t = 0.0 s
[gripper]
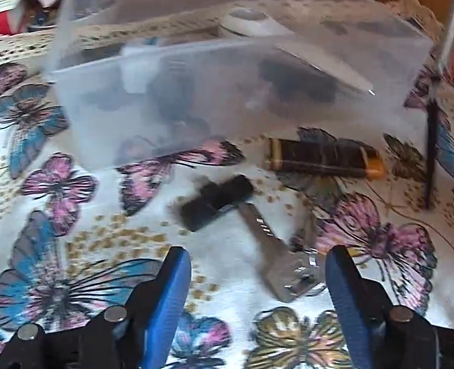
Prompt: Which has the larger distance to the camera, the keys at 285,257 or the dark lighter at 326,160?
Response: dark lighter

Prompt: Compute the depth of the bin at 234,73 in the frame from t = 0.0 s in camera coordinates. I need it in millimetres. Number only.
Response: 156

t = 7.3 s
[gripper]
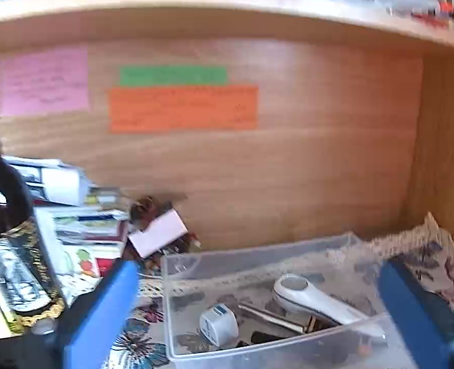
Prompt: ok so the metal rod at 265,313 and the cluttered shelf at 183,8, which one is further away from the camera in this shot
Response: metal rod

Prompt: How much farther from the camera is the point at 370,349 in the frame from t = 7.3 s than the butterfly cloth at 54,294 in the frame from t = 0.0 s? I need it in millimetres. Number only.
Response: 144

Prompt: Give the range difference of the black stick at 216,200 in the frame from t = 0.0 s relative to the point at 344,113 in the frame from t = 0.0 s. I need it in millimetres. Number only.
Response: -54

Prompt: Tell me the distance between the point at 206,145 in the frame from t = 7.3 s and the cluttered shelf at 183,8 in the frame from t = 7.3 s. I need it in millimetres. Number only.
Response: 258

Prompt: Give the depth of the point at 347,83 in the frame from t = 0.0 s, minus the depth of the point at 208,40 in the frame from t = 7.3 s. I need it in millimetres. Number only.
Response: -192

